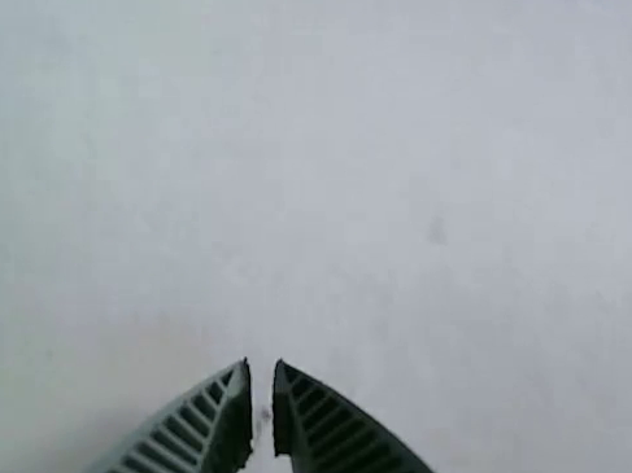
[request] what depth is pixel 450,442 at
No need to be exact.
[reply] 17 cm
[request] Camera-to-pixel 145,113 range? No need to be exact.
[reply] 20 cm
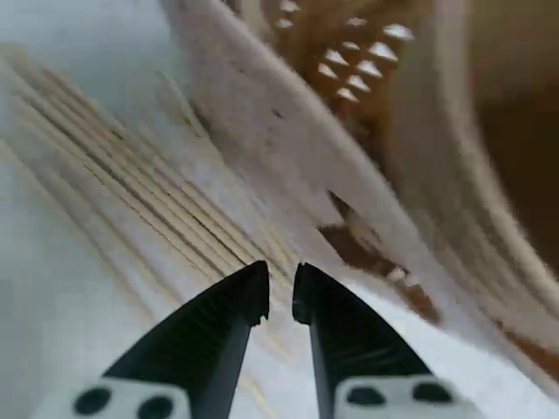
[request] what depth is pixel 131,311 at
No need to be exact.
[reply] 22 cm
[request] Camera-to-pixel 294,346 range? No need to be exact.
[reply] 24 cm
